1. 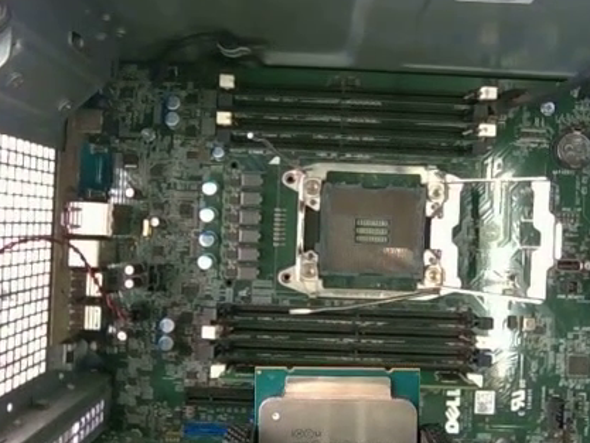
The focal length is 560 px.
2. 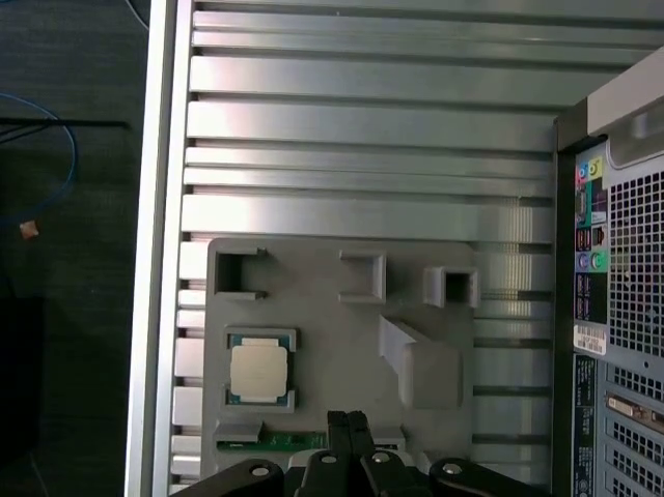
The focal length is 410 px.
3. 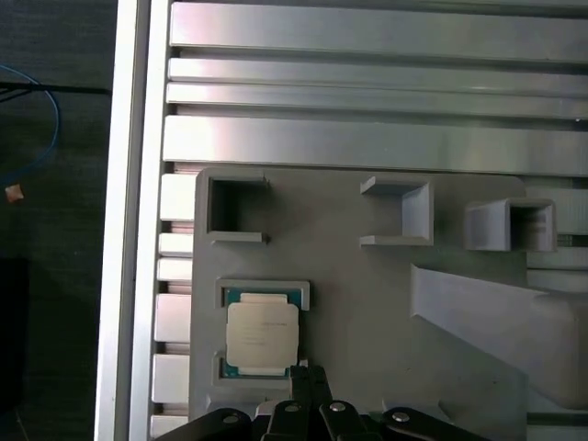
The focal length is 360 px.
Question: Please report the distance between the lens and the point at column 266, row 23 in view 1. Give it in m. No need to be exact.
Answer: 0.26 metres

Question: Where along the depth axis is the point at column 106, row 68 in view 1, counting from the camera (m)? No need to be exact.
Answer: 0.27 metres

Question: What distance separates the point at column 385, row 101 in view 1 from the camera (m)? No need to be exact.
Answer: 0.31 metres

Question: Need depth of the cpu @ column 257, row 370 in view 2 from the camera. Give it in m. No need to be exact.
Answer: 0.31 metres

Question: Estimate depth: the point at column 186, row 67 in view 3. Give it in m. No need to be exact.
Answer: 0.25 metres

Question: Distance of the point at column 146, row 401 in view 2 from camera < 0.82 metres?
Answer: yep

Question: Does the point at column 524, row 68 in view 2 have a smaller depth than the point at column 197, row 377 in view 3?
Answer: nope

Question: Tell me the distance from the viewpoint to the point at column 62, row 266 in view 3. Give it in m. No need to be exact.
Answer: 1.09 metres

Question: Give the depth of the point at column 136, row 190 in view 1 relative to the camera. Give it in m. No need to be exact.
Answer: 0.32 metres

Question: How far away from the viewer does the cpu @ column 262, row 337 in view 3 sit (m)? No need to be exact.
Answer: 0.22 metres

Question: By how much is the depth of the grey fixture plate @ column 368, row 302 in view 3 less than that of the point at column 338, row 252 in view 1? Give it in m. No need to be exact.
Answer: 0.08 metres

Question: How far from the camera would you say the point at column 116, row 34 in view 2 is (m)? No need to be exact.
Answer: 1.22 metres

